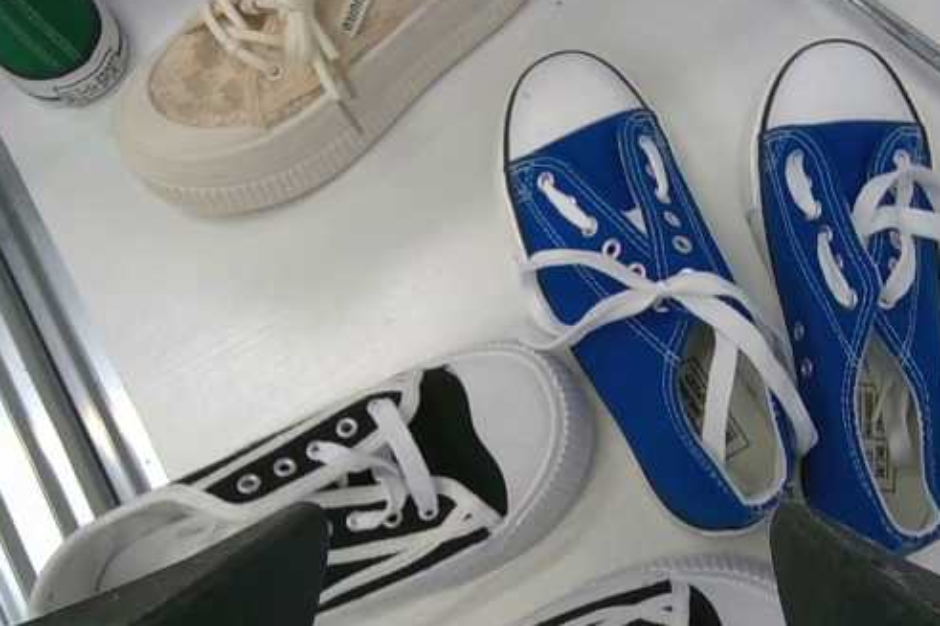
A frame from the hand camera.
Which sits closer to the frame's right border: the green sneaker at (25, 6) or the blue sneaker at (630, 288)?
The blue sneaker.
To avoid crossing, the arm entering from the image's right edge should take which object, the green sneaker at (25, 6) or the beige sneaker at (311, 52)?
The beige sneaker.
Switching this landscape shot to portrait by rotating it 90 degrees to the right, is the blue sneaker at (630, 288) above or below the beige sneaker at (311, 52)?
Below.
